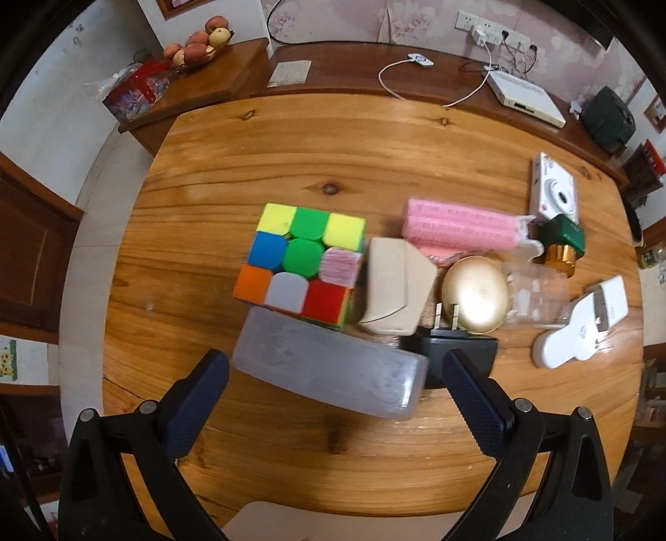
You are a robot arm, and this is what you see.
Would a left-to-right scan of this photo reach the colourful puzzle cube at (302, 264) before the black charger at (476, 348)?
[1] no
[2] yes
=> 2
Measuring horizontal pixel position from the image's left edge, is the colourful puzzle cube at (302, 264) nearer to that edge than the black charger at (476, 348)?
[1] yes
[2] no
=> 1
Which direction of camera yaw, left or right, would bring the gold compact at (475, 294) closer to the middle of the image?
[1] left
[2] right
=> 2
